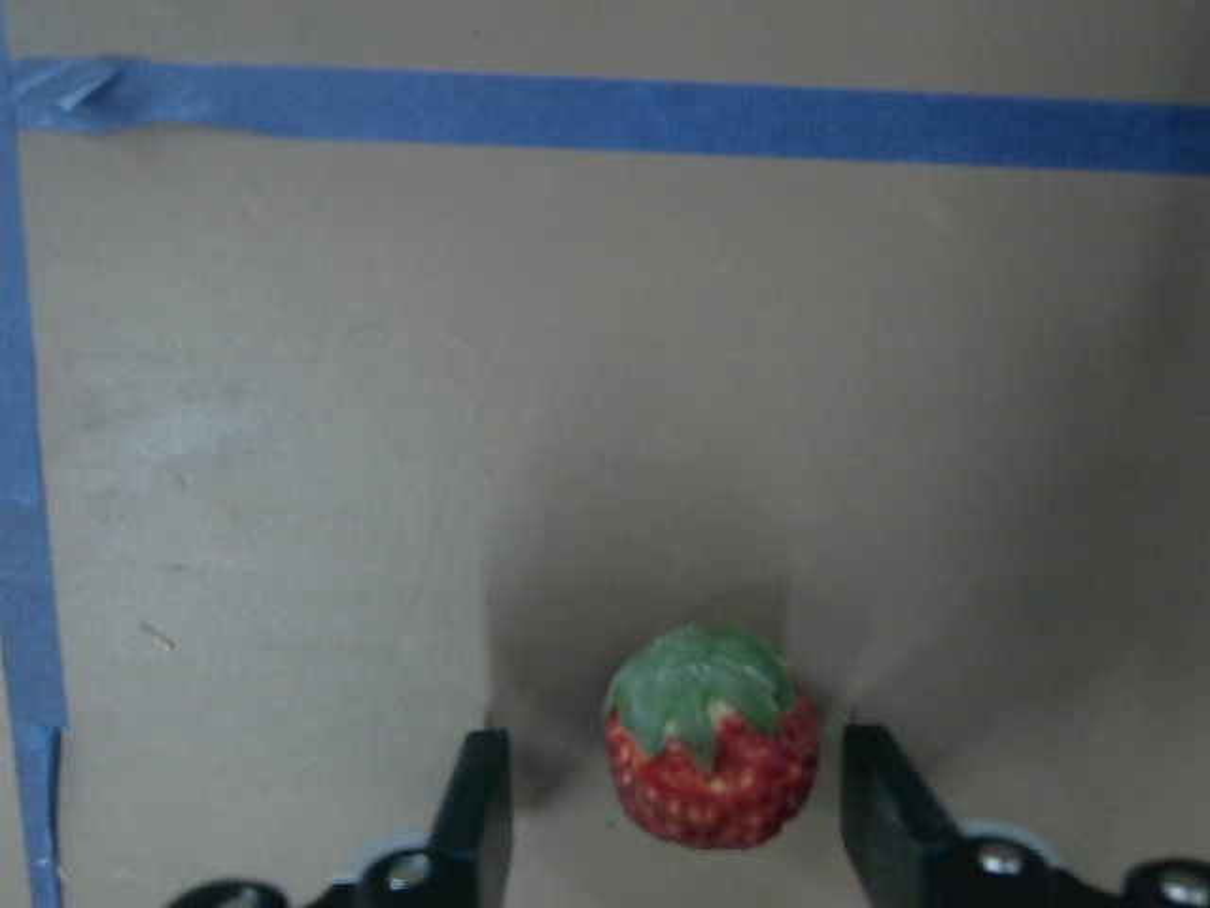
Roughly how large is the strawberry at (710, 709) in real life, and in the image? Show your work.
Physical span ~ 3.1 cm
Opposite edges: (710, 627), (710, 846)
Span in the image = 846 - 627 = 219 px
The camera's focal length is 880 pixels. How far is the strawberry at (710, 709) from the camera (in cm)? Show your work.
Distance from the camera = focal length * physical span / span in the image = 880 * 3.1 / 219 = 12.5 cm
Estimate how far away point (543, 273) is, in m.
0.134
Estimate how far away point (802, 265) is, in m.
0.134
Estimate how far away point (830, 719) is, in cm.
15.1
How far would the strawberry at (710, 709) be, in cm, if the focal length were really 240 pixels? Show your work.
Distance from the camera = focal length * physical span / span in the image = 240 * 3.1 / 219 = 3.4 cm
